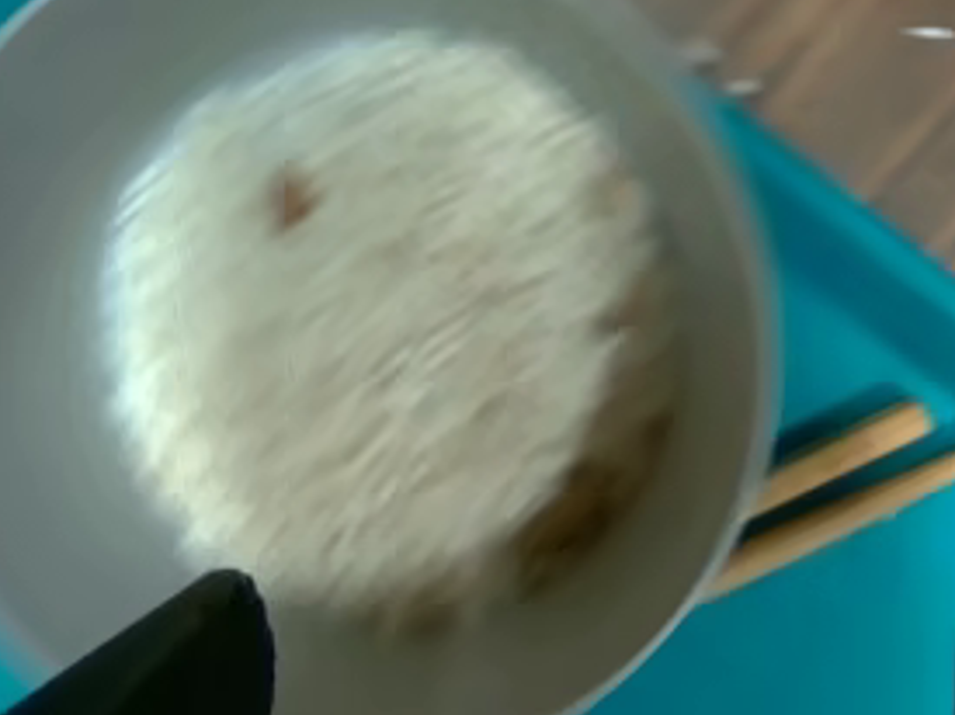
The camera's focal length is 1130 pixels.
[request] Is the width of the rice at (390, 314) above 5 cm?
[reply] yes
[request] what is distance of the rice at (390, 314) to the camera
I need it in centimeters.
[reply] 18.4 cm
